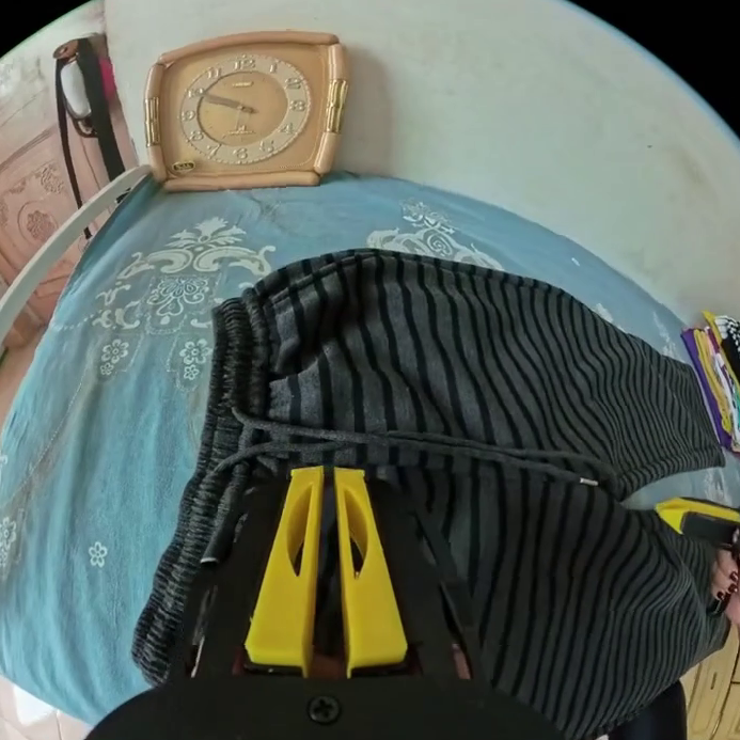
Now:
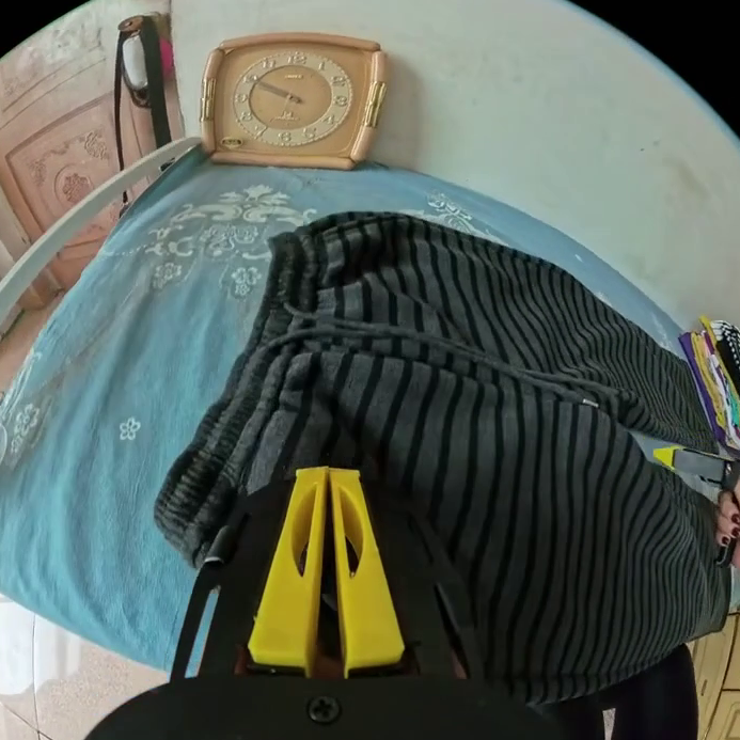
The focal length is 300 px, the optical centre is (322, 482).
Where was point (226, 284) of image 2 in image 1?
[175, 366]
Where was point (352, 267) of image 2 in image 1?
[309, 341]
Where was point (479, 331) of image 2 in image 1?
[462, 400]
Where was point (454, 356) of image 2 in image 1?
[428, 453]
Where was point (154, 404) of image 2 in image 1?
[116, 527]
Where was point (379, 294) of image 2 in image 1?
[341, 378]
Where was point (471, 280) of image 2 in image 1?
[452, 327]
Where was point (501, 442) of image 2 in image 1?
[477, 550]
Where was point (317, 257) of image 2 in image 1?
[267, 336]
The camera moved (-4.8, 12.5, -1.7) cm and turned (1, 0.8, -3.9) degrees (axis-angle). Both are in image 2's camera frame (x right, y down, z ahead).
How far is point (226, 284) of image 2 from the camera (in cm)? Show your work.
In image 1: (175, 366)
Lens distortion: too large to triangulate
Depth ≈ 35.9 cm
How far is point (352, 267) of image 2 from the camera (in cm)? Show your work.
In image 1: (309, 341)
Lens distortion: too large to triangulate
Depth ≈ 32.7 cm
